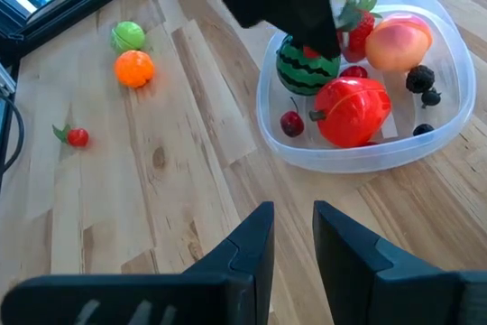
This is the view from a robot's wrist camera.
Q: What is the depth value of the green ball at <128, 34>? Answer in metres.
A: 0.460 metres
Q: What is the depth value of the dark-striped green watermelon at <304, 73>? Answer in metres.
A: 0.277 metres
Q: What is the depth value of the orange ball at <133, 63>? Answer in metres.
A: 0.414 metres
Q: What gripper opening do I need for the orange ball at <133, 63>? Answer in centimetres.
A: 5.3 centimetres
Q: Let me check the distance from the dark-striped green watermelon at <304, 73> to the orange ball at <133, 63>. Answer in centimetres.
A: 27.0 centimetres
